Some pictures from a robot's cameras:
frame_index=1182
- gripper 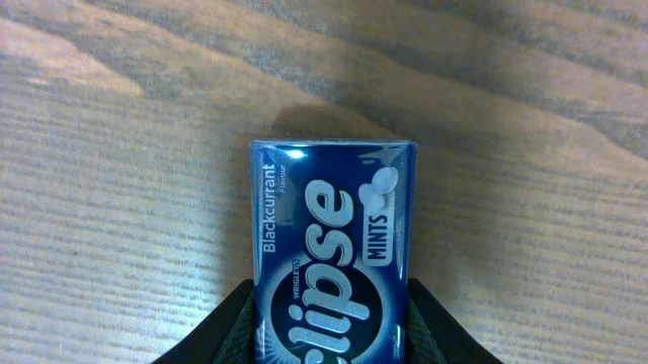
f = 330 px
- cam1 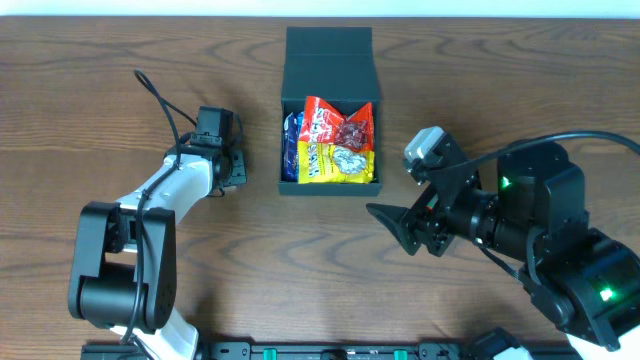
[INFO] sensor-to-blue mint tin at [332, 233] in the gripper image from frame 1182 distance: 0.074 m
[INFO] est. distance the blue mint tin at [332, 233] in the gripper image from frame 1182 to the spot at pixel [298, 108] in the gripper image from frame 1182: 0.041 m
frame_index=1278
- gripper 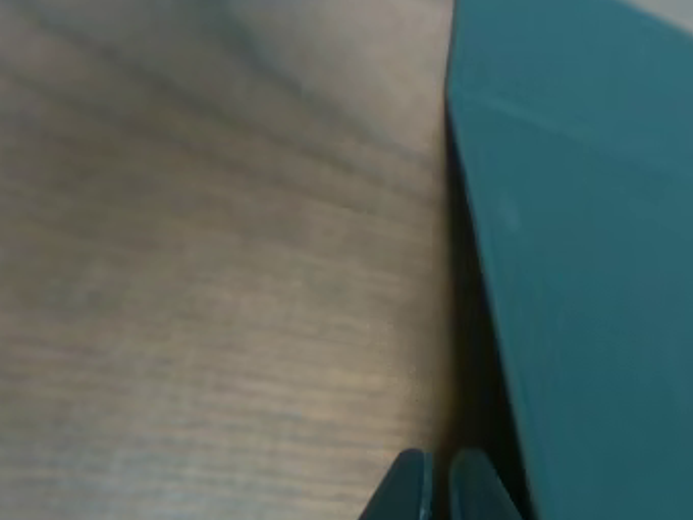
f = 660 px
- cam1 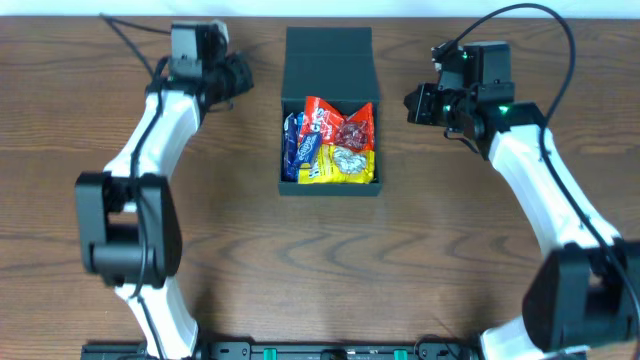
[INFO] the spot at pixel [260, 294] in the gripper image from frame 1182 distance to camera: 0.077 m
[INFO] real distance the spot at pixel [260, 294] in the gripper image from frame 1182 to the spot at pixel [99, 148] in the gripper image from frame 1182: 0.068 m
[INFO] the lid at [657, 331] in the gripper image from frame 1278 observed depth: 0.221 m
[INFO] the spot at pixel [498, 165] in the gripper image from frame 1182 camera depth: 0.096 m
